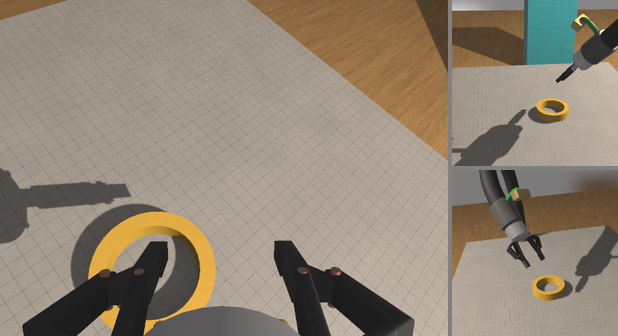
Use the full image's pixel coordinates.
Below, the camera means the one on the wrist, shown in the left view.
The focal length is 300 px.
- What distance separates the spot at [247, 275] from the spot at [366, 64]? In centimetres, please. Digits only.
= 189.5
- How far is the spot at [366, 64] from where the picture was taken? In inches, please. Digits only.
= 72.0
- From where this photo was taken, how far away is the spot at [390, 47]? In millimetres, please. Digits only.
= 1963
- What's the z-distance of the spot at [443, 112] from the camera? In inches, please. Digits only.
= 68.0
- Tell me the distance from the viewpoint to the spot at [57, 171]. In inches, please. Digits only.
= 12.1
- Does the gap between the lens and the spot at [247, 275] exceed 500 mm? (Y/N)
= N
